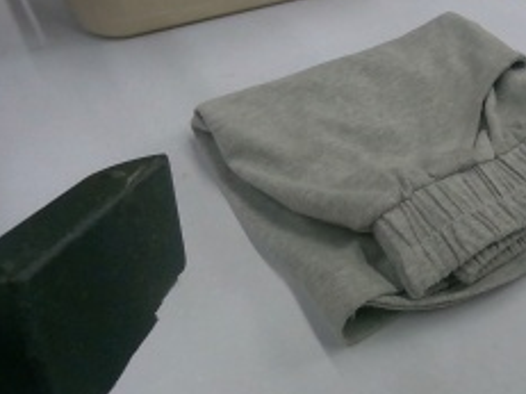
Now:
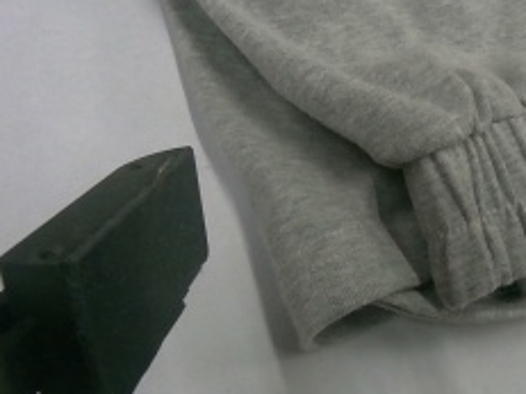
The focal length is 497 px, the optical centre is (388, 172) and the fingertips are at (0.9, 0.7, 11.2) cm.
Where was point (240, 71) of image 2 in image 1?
[271, 206]
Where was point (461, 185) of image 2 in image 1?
[401, 228]
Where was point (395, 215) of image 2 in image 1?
[378, 261]
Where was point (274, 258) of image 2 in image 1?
[311, 298]
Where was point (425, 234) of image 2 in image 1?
[392, 261]
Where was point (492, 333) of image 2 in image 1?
[458, 314]
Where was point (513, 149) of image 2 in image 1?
[430, 202]
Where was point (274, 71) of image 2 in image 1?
[288, 199]
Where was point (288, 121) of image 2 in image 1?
[304, 226]
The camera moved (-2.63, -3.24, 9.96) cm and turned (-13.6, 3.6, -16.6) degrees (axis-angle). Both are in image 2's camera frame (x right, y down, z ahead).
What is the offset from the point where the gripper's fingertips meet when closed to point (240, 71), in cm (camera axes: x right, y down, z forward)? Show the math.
Same point in image 1: (271, 206)
Lens distortion: small
With the camera's turn undone = (271, 206) rotated by (13.6, -3.6, 16.6) degrees = (247, 47)
Parallax in y = 47 − 71 = -24 px
Pixels from centre = 47 − 172 = -125 px
Depth = (focal length × move down − pixels from centre × move ahead) / parallax = (497 × (-3.24) − (-125) × 9.96) / (-24) = (-1610.28 − (-1245)) / (-24) = -365.28 / (-24) = 15.2 cm
Right of the camera = (x − centre x) × depth / focal length = (240 − 388) × 15.2 / 497 = -4.5 cm
Down from the camera = (y − centre y) × depth / focal length = (71 − 172) × 15.2 / 497 = -3.1 cm
From the fingertips = (right, down, depth) − fingertips = (-4.5, -3.1, 15.2) − (0.9, 0.7, 11.2) = (-5.4, -3.8, 4.0) cm
Between the fingers? no
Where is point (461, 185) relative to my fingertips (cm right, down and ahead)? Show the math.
Same point in image 1: (401, 228)
Lens distortion: small
With the camera's turn undone = (401, 228) rotated by (13.6, -3.6, 16.6) degrees = (371, 108)
Parallax in x = 371 − 461 = -90 px
Pixels from centre = 371 − 388 = -17 px
Depth = (focal length × move right − pixels from centre × move ahead) / parallax = (497 × (-2.63) − (-17) × 9.96) / (-90) = (-1307.11 − (-169.32)) / (-90) = -1137.79 / (-90) = 12.6 cm
Right of the camera = (x − centre x) × depth / focal length = (461 − 388) × 12.6 / 497 = 1.9 cm
Down from the camera = (y − centre y) × depth / focal length = (185 − 172) × 12.6 / 497 = 0.3 cm
From the fingertips = (right, down, depth) − fingertips = (1.9, 0.3, 12.6) − (0.9, 0.7, 11.2) = (1.0, -0.4, 1.4) cm
Between the fingers? maybe
